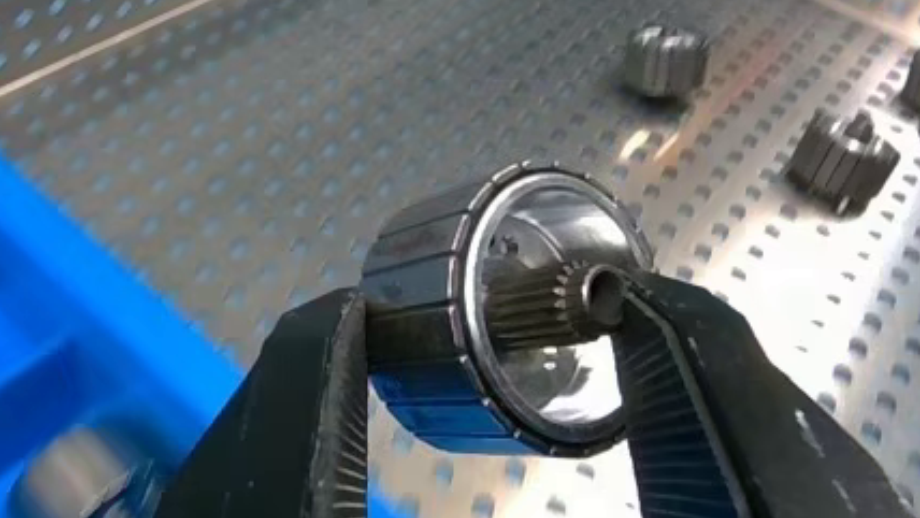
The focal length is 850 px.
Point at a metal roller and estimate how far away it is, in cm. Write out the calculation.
Location: (843, 162)
Edges: (818, 198), (870, 116)
Apparent size = sqrt((870 - 818)^2 + (198 - 116)^2) = 97 px
True size ≈ 3.6 cm
Distance = focal length * true size / apparent size = 850 * 3.6 / 97 = 31.5 cm
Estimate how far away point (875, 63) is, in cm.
40.8
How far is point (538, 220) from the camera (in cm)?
10.6
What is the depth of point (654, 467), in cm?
8.2
